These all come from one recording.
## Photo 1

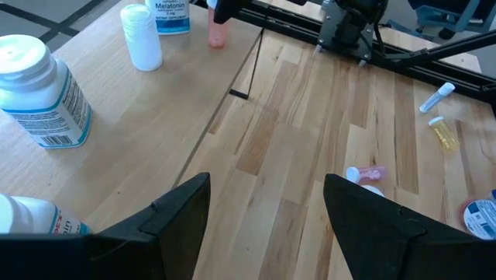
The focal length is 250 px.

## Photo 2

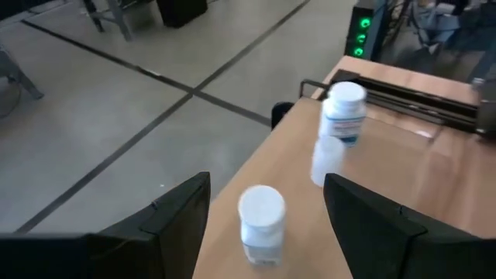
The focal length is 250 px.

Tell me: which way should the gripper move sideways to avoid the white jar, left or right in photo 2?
Left
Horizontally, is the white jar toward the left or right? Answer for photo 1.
Left
